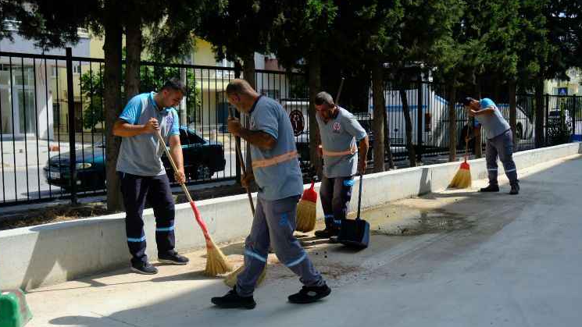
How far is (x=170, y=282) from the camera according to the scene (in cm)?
557

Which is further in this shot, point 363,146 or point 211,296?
point 363,146

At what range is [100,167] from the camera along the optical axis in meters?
10.6

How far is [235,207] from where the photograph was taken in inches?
284

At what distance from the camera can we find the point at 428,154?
1686cm

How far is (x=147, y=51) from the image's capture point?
9410 mm

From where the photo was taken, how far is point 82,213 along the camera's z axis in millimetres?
8111

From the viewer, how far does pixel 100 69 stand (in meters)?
8.59

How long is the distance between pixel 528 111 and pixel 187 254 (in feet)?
62.6

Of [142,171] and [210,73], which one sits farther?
[210,73]

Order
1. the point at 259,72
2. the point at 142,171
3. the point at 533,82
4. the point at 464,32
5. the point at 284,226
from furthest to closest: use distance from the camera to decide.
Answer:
1. the point at 533,82
2. the point at 464,32
3. the point at 259,72
4. the point at 142,171
5. the point at 284,226

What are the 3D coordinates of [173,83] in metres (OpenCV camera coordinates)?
(-1.11, -0.75, 5.74)

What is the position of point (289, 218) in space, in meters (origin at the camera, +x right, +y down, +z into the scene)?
(-0.01, 0.44, 4.79)

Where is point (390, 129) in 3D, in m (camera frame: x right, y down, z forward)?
(2.70, -0.91, 16.41)

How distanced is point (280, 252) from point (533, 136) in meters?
21.4

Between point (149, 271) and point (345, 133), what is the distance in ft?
8.82

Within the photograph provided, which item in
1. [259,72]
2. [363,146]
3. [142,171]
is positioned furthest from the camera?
[259,72]

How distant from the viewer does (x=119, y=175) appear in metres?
5.88

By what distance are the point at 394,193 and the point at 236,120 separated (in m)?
5.96

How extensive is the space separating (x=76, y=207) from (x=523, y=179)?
9.58m

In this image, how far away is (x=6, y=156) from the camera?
21.7 metres

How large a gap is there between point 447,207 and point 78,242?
6153 millimetres
